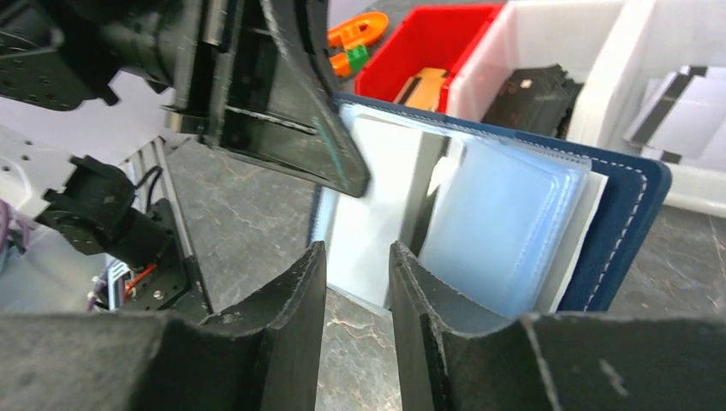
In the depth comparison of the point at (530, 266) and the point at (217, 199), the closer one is the point at (530, 266).
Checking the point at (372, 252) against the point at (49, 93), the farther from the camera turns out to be the point at (49, 93).
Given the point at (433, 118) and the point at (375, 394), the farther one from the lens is the point at (375, 394).
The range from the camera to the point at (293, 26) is 18 cm.
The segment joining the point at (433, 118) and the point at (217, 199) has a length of 43 cm.
